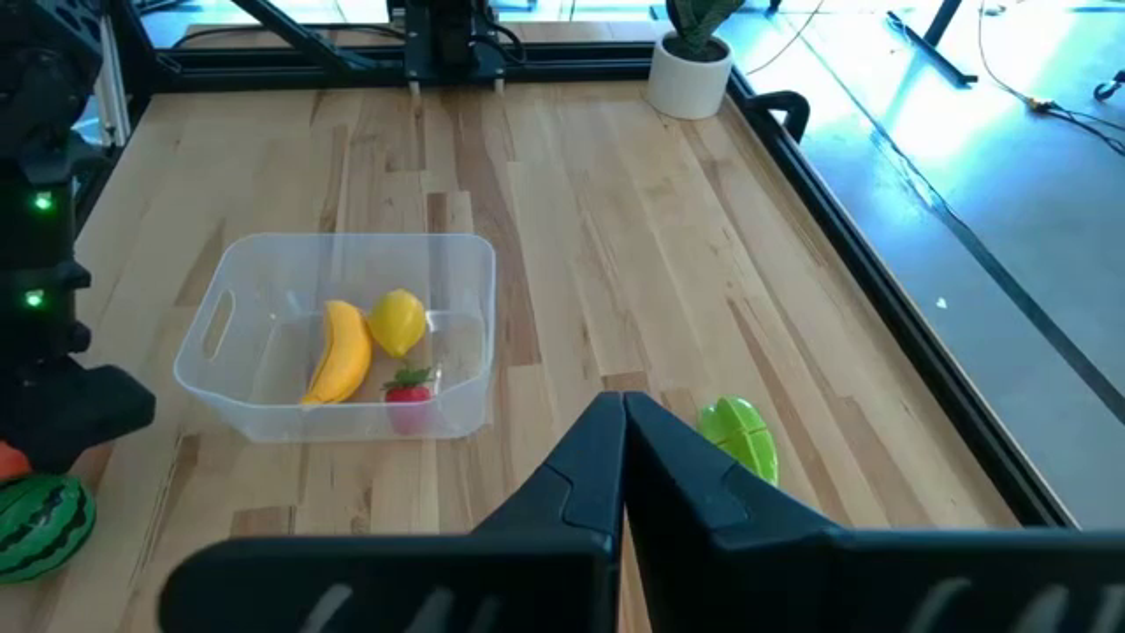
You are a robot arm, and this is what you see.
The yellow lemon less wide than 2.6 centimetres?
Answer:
no
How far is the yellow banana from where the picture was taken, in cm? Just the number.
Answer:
42.3
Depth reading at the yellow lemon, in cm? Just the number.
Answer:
43.9
